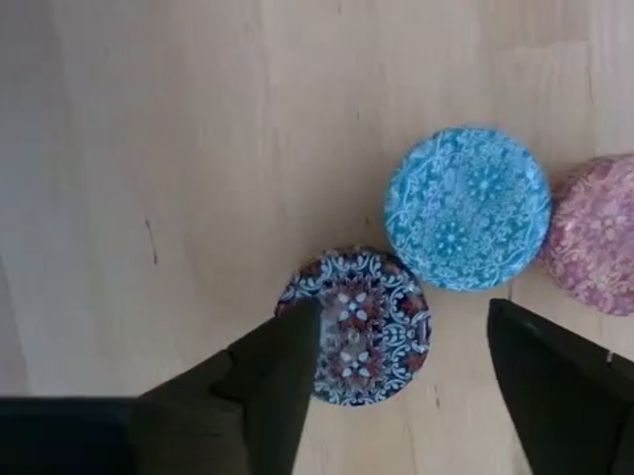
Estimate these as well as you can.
[request] Give the lateral move that would center the gripper on the pink floral round tin at (632, 231).
a: left: 0.09 metres
b: right: 0.09 metres
[reply] b
[request] Determine the lateral and vertical displacement of the end effector required to align it with the dark purple-patterned round tin holder at (355, 325) in the tool frame.
a: left: 0.01 metres / up: 0.03 metres
b: left: 0.01 metres / down: 0.03 metres
[reply] b
[request] Please report the distance between the lens and the pink floral round tin at (632, 231).
a: 0.16 metres
b: 0.33 metres
[reply] a
[request] How much does the wrist need to advance for the fingertips to be even with the dark purple-patterned round tin holder at (355, 325)?
a: 0.04 metres
b: 0.02 metres
c: 0.09 metres
[reply] a
